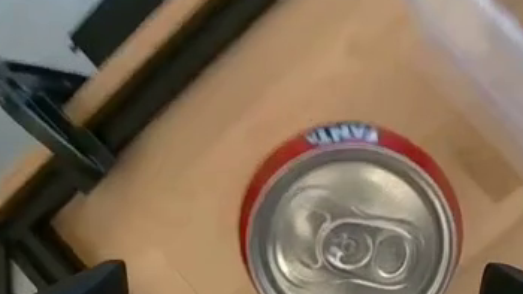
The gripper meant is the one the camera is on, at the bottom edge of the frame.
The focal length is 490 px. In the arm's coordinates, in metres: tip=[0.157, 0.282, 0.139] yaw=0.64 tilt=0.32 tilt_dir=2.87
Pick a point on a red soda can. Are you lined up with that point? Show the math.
Red soda can: pixel (348, 233)
Where the gripper would land: (299, 264)
Gap right in the picture ≈ 0.013 m
Gap up in the picture ≈ 0.009 m
Picture right, in the arm's axes = (cos(yaw), sin(yaw)) = (cos(0.64), sin(0.64)) = (0.802, 0.597)
Picture up, in the arm's axes = (-sin(yaw), cos(yaw)) = (-0.597, 0.802)
Move = gap right × picture right + gap up × picture up = 0.013 × (0.802, 0.597) + 0.009 × (-0.597, 0.802) = (0.005, 0.015) m
New position = tip + move = (0.157, 0.282) + (0.005, 0.015) = (0.162, 0.297) m
Length of the move = √(0.005² + 0.015²) = 0.016 m
Lined up (within 0.02 m)? 0.016 < 0.02, so yes
